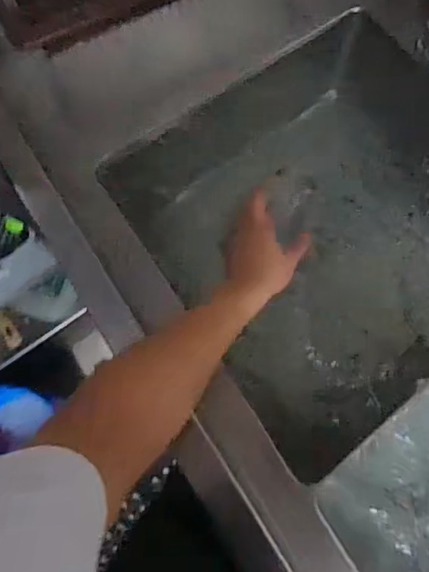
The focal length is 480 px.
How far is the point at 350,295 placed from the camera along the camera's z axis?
25.38 inches

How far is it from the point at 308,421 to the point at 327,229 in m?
0.245

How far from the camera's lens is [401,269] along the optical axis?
636 mm

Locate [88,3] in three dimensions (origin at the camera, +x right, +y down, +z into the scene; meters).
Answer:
(-0.208, -0.464, 0.740)

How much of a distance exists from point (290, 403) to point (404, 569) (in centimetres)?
22.6

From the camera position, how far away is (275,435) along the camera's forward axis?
615 millimetres

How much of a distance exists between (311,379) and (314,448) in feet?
0.257

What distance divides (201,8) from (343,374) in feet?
2.126

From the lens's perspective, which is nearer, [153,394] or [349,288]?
[153,394]

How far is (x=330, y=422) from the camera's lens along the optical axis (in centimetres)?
62.1

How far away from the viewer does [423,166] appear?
64.1 cm

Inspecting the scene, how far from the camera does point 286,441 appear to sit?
61.6 centimetres

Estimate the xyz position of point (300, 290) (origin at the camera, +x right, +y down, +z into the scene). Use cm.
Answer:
(11.8, 0.4, 64.4)

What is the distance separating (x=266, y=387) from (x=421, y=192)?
341mm

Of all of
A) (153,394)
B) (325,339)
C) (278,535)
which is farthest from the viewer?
(325,339)

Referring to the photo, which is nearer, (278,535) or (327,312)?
(278,535)

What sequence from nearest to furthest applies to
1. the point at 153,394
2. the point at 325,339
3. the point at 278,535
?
the point at 153,394 → the point at 278,535 → the point at 325,339

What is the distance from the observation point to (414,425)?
2.067 ft

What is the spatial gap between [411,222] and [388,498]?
34.9 centimetres

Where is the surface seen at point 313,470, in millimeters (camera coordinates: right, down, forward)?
(123, 214, 611)

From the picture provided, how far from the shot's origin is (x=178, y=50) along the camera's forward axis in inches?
31.67

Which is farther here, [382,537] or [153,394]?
[382,537]

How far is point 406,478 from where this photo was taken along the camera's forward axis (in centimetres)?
62.7
